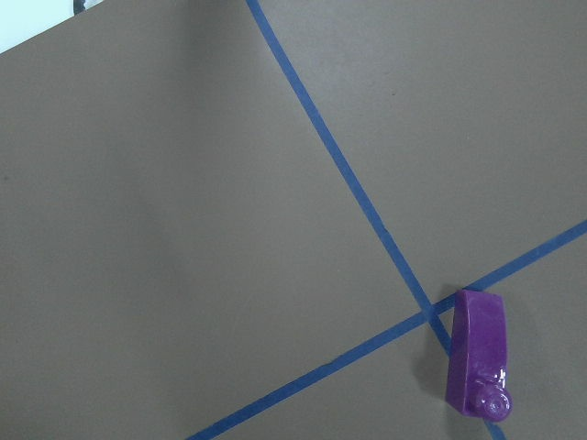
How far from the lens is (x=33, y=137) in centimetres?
40.1

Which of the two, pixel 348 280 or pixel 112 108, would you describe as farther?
pixel 112 108

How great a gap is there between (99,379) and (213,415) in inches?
4.12

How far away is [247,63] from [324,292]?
0.227m

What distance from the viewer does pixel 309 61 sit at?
1.329 ft

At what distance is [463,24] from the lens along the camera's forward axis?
1.336 feet

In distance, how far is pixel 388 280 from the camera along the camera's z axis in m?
0.377

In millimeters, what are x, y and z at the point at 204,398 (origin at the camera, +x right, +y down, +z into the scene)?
(-77, 152, 368)

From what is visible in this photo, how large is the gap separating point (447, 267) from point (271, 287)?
0.514 ft

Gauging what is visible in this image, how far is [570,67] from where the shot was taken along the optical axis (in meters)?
0.399

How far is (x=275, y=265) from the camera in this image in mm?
381

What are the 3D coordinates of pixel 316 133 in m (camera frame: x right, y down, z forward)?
(0.021, -0.083, 0.396)

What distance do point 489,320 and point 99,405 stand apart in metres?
0.336

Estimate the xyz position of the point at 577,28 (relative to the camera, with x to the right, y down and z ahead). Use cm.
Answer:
(27.1, -18.5, 40.4)

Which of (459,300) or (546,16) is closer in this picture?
(459,300)

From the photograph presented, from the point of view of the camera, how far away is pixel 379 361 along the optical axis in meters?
0.368

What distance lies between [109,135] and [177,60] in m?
0.096

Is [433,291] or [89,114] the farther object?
[89,114]

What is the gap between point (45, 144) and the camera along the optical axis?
15.74 inches

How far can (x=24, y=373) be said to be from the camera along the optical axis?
1.229 feet

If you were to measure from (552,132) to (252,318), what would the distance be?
1.055ft
